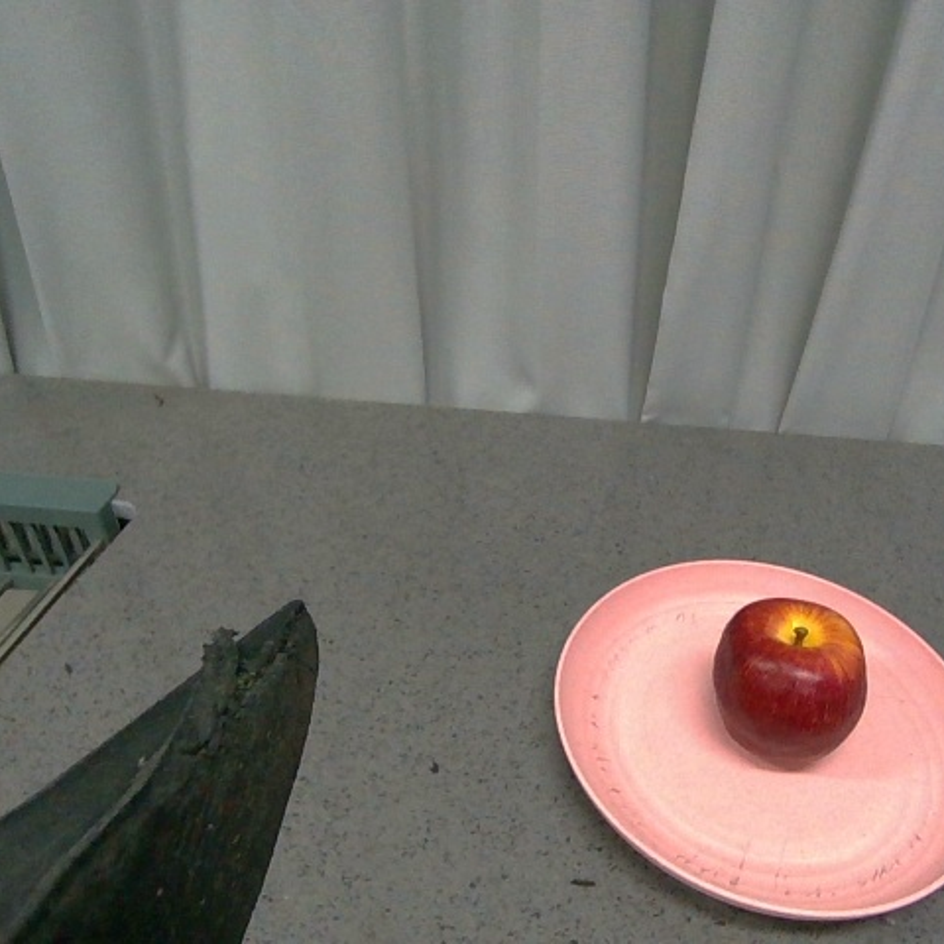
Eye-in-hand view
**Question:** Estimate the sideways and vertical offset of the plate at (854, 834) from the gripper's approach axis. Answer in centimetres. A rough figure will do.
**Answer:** 13 right, then 27 down

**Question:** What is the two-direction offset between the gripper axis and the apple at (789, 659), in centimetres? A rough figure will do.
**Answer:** 10 right, then 20 down

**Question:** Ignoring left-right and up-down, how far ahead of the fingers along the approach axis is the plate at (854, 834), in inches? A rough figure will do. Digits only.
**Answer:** 7

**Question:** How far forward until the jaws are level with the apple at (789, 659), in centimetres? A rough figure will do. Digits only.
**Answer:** 21

